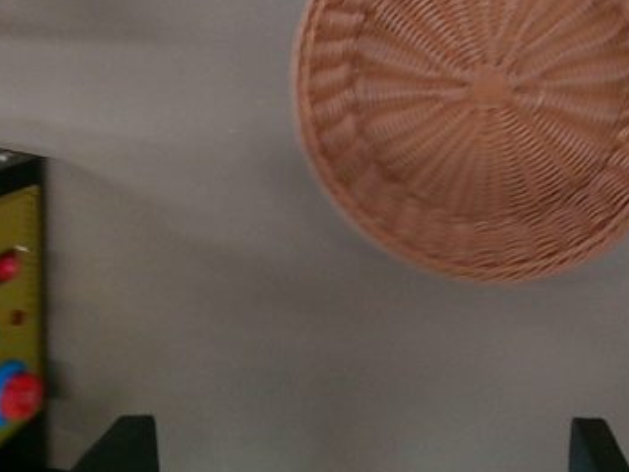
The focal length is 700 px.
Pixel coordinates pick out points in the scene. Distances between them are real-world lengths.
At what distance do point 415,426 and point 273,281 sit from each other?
0.188m

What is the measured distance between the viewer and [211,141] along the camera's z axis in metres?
0.614

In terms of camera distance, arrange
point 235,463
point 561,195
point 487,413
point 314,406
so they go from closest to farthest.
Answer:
point 561,195 < point 487,413 < point 314,406 < point 235,463

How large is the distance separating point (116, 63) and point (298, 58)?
0.184 metres

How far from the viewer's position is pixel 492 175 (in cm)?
54.6

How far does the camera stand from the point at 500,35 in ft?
1.673

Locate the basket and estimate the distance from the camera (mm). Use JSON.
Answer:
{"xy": [498, 78], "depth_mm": 520}

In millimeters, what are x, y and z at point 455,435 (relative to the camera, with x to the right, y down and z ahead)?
(131, 184, 643)

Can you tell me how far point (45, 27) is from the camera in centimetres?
62.2

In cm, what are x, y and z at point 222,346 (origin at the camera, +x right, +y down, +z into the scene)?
(-8.3, 10.3, 67.7)

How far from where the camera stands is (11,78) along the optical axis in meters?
0.645

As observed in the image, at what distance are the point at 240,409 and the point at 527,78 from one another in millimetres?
409

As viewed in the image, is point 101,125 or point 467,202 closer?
point 467,202

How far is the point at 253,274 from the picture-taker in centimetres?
64.5

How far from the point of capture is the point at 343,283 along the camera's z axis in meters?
0.625

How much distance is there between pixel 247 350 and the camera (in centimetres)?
67.1

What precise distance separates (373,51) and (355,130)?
6.4 centimetres

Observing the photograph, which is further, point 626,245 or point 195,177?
point 195,177
